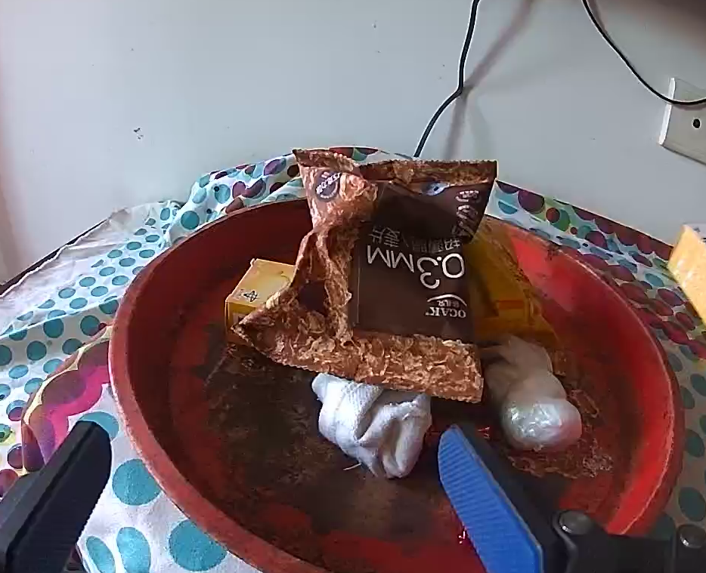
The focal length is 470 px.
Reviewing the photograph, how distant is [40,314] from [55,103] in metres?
0.473

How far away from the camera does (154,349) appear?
23.8 centimetres

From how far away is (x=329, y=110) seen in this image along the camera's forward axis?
0.570m

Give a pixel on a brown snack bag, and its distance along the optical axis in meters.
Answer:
(395, 287), 0.203 meters

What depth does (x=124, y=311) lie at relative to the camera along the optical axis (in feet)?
0.720

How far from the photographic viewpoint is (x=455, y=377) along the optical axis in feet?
0.657

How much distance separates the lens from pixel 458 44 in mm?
480

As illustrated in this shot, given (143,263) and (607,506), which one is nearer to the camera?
(607,506)

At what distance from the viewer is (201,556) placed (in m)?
0.157

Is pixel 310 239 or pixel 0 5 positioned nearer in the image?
pixel 310 239

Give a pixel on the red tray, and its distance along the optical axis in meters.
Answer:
[651, 438], 0.210 meters

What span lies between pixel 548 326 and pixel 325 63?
44.2 centimetres

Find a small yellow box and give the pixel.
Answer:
[254, 293]

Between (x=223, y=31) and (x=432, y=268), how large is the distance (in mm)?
523

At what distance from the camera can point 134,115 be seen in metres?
0.657

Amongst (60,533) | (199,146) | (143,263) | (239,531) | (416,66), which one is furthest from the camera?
(199,146)

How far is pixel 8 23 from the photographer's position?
2.044ft

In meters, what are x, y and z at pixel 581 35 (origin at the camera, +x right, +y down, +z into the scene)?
(0.273, -0.280, 0.427)

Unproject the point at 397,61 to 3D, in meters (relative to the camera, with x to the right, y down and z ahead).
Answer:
(0.062, -0.269, 0.513)

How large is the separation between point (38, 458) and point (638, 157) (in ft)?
2.093
